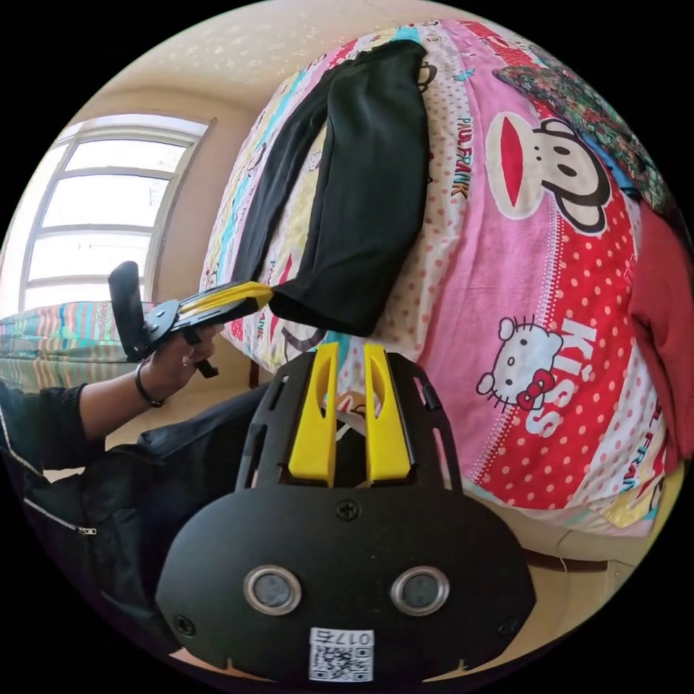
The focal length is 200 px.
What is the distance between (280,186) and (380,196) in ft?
0.93

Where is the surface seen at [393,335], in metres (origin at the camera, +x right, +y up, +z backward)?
(0.047, 0.018, -0.198)

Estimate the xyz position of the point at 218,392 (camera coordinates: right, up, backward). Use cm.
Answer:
(-108.8, -33.4, -151.1)

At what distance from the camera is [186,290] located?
1.03 meters

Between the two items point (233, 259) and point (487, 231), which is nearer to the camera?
point (487, 231)

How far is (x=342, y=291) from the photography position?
7.78 inches

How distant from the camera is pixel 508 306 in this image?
0.14 meters

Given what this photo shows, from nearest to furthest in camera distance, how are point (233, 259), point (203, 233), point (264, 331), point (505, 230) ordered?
point (505, 230), point (264, 331), point (233, 259), point (203, 233)

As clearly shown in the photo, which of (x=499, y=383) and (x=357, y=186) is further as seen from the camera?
(x=357, y=186)

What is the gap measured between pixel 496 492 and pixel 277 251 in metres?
0.46

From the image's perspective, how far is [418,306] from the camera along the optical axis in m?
0.18

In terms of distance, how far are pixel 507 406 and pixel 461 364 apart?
55 millimetres

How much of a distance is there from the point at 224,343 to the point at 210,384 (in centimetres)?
36.5

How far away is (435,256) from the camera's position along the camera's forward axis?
173mm

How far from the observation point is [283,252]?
325mm

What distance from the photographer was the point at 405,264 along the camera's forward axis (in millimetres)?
192

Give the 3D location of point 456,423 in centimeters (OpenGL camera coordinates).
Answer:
(9.7, -6.1, -15.6)

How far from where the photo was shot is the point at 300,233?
0.973 ft

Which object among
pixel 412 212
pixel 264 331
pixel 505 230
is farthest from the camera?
pixel 264 331

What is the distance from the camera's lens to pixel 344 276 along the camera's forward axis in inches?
7.75

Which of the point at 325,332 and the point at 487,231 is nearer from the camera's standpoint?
the point at 487,231

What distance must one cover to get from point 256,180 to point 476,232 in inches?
26.58

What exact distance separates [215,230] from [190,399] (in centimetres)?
122.4
